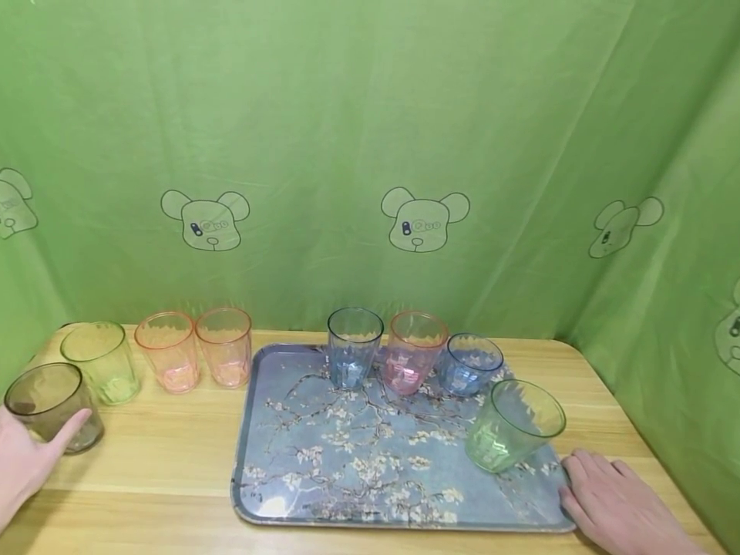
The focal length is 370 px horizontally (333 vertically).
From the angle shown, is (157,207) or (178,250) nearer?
(157,207)

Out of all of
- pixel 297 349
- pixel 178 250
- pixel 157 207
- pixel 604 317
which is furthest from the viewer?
pixel 604 317

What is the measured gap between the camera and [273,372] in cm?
62.4

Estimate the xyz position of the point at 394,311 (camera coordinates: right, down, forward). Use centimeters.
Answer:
(4.3, 6.8, 70.1)

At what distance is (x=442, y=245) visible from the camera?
23.44 inches

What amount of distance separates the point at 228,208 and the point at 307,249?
0.466ft

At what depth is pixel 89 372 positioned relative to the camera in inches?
18.33

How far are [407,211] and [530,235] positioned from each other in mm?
196

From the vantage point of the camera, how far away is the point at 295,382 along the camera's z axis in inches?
24.29

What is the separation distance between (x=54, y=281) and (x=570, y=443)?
87.9cm

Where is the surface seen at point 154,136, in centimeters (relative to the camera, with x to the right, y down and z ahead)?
(-26.5, -19.5, 42.4)

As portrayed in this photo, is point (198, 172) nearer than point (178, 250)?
Yes

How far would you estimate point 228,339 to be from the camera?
22.46 inches

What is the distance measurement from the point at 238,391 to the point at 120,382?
0.580 feet

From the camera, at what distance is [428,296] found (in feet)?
2.24

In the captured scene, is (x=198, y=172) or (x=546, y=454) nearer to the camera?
(x=198, y=172)

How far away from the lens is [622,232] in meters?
0.67

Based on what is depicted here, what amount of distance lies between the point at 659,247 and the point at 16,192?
965mm

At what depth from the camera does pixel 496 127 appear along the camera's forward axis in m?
0.48

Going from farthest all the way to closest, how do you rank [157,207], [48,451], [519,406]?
1. [519,406]
2. [157,207]
3. [48,451]

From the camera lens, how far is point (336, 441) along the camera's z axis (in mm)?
542

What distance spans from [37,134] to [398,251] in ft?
1.71

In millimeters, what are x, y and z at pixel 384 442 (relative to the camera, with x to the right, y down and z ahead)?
(19, 266, 554)
